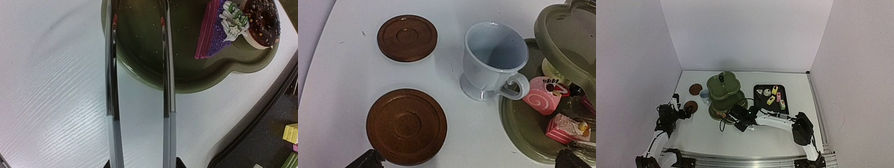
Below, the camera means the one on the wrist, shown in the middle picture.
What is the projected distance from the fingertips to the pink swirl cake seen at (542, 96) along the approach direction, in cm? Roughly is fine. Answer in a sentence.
In the pointing direction, the distance still to close between the jaws and the pink swirl cake seen at (542, 96) is 18 cm.
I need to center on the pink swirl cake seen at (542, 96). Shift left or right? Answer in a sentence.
Relative to the end effector, the pink swirl cake seen at (542, 96) falls on the right.
